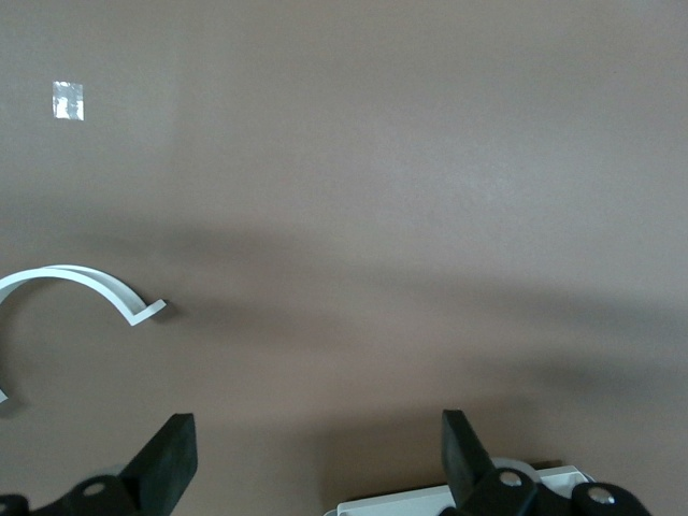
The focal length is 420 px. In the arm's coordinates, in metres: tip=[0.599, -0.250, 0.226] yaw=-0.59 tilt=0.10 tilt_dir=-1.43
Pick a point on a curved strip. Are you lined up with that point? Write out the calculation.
Curved strip: pixel (125, 300)
Going straight down, the gripper lands at: (319, 288)
Error right in the image ≈ -0.171 m
Error up in the image ≈ -0.001 m
Image right, in the arm's axes = (cos(yaw), sin(yaw)) = (cos(-0.59), sin(-0.59)) = (0.831, -0.556)
Image up, in the arm's axes = (-sin(yaw), cos(yaw)) = (0.556, 0.831)
Move = error right × image right + error up × image up = -0.171 × (0.831, -0.556) + (-0.001) × (0.556, 0.831) = (-0.143, 0.094) m
New position = tip + move = (0.599, -0.250) + (-0.143, 0.094) = (0.456, -0.156) m
Distance to move = √((-0.143)² + 0.094²) = 0.171 m
Lined up (within 0.02 m)? 0.171 ≥ 0.02, so no
